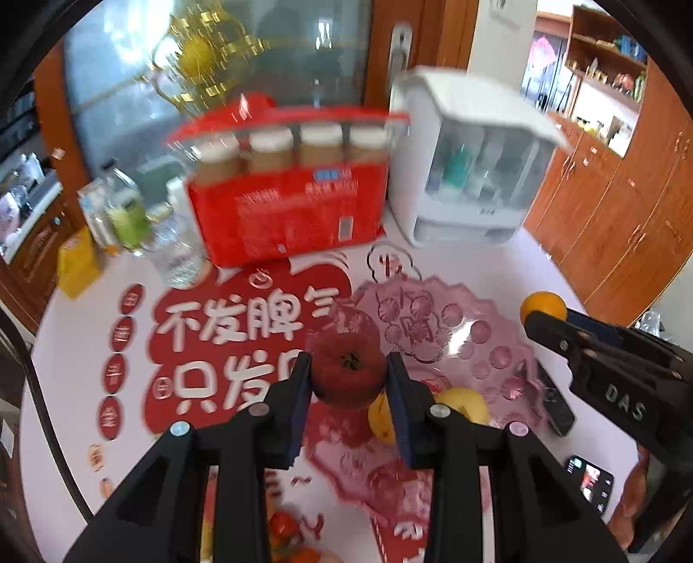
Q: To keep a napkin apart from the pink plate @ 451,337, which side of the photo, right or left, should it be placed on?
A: Left.
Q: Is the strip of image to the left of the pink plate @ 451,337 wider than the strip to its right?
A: Yes.
